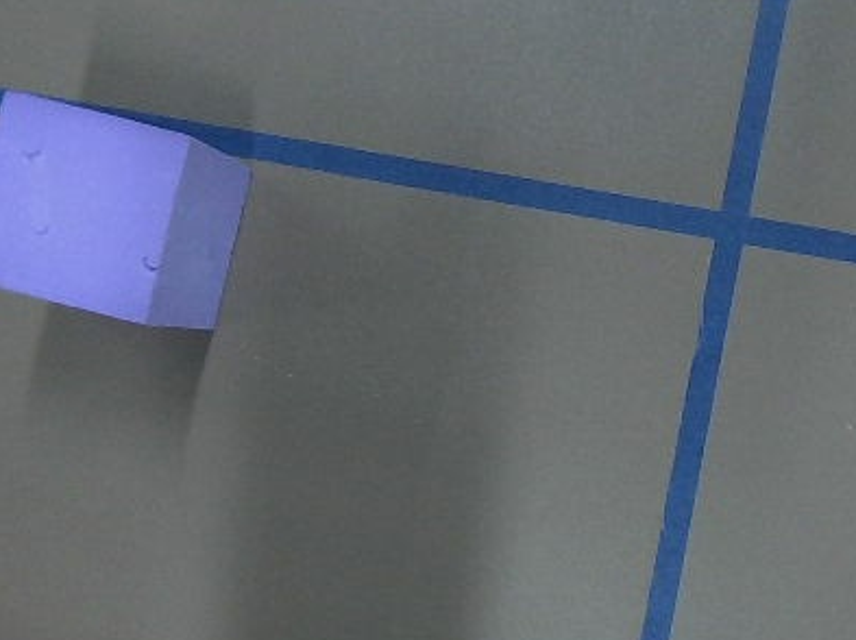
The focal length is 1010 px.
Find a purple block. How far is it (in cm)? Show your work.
Location: (109, 216)
Opposite edges: (84, 307), (130, 123)
Size in the image = sqrt((130 - 84)^2 + (307 - 123)^2) = 190 px
Actual size ≈ 5.8 cm
Depth = focal length * actual size / size in the image = 1010 * 5.8 / 190 = 30.8 cm
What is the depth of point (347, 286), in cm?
36.2
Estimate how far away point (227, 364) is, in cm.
36.4
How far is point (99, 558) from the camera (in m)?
0.366
